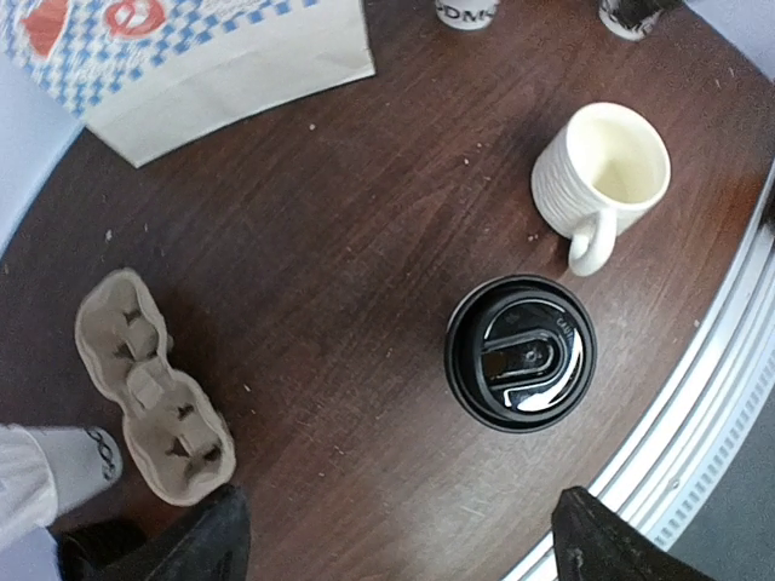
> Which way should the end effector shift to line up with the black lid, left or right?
Right.
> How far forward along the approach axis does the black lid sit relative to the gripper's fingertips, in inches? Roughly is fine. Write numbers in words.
Five inches.
